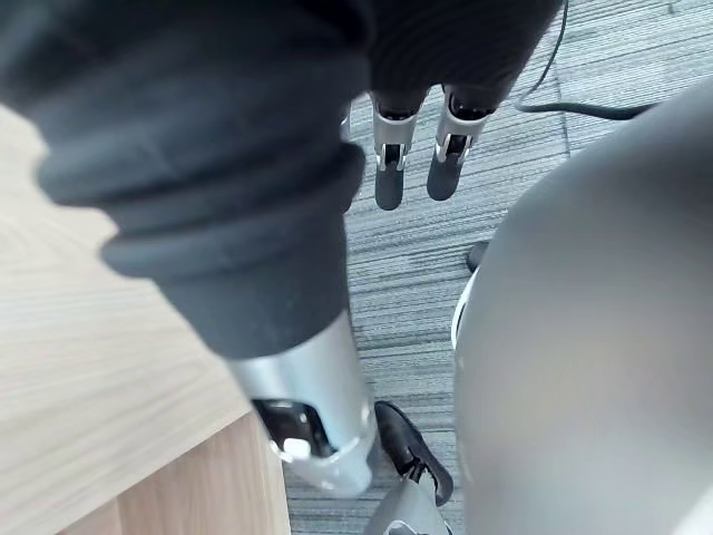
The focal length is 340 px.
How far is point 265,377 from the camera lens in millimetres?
69

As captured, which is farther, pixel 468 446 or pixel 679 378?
pixel 468 446

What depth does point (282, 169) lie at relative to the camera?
53 millimetres

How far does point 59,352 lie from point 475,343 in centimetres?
36.6

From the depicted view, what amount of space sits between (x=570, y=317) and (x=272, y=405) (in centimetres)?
6.4

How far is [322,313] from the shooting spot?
0.225ft

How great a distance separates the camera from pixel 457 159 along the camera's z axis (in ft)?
0.500

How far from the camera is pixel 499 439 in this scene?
101 mm

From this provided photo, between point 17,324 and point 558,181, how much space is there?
39.4cm

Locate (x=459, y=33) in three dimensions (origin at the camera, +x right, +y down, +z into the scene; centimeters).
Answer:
(2.1, -4.5, 6.2)

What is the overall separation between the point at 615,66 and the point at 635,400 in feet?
2.221

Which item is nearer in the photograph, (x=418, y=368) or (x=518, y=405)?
(x=518, y=405)

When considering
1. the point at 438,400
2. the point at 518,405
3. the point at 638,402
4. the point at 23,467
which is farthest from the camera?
the point at 438,400

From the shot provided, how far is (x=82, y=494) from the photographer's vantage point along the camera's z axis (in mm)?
291

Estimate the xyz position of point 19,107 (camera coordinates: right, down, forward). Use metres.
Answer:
(-0.048, -0.025, 0.048)

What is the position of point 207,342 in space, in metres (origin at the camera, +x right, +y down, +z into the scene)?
(-0.030, 0.013, 0.072)

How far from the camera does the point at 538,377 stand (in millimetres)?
95

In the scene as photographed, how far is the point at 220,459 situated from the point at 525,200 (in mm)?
704

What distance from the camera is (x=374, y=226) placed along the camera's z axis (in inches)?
24.85

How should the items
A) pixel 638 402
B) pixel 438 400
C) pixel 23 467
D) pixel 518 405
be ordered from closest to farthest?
pixel 638 402 < pixel 518 405 < pixel 23 467 < pixel 438 400

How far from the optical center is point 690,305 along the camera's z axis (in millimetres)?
78

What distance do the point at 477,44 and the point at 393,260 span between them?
0.560 m

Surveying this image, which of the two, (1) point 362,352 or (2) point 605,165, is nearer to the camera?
(2) point 605,165
